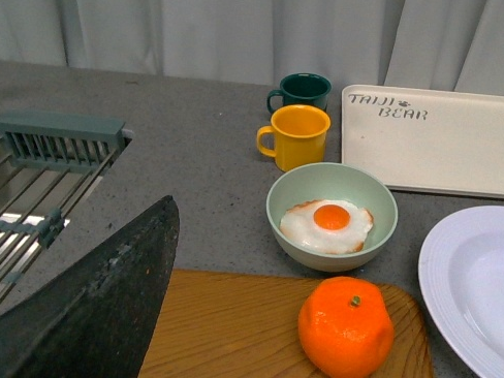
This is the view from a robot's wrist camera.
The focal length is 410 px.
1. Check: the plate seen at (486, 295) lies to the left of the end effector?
No
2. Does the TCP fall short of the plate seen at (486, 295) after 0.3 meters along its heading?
No
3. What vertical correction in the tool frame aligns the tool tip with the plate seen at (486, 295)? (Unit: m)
Down 0.273 meters
